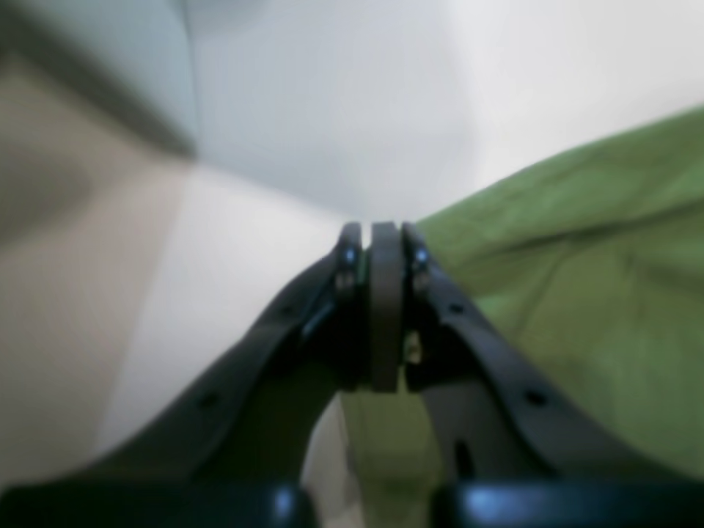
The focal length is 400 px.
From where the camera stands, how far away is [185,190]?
26.3 centimetres

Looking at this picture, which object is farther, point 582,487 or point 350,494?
point 350,494

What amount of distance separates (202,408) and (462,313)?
0.173ft

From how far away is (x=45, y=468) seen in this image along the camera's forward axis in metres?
0.251

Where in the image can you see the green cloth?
[632,293]

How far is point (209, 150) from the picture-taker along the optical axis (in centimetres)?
26.4

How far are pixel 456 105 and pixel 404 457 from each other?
20.6cm

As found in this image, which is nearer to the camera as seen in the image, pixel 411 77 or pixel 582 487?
pixel 582 487

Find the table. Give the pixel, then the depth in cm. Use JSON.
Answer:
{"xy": [230, 278], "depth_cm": 25.0}

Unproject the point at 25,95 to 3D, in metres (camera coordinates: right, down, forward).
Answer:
(-0.228, -0.118, 0.291)

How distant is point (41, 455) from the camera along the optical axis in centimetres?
25.2

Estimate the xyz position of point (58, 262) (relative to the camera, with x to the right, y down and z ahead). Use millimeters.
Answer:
(-190, -1, 269)

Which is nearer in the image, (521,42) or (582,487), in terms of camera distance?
(582,487)

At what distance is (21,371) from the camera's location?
0.262 meters

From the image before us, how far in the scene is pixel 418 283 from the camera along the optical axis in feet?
0.309

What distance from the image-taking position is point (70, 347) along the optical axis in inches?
10.19

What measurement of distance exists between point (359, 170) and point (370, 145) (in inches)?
0.67

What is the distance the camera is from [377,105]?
0.250 metres

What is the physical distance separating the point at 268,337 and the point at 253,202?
0.191m
